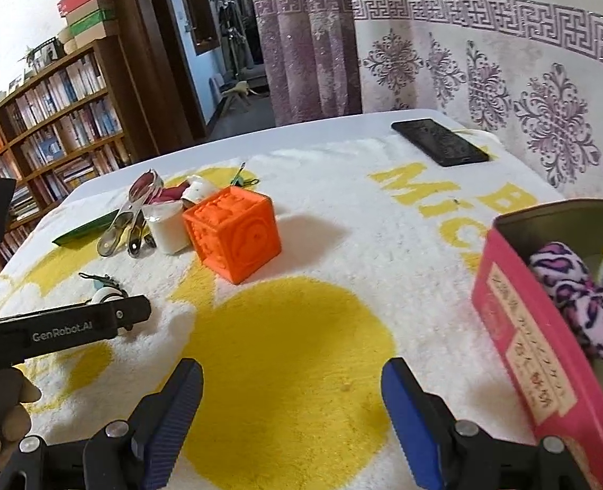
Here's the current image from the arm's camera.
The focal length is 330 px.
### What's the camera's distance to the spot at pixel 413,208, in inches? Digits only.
11.5

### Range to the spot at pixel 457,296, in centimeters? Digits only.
20.0

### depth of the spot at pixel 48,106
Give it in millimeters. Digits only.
1238

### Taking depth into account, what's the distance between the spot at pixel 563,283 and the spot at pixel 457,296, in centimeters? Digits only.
7.6

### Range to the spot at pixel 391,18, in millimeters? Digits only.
508

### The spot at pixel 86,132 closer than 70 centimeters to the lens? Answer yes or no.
no

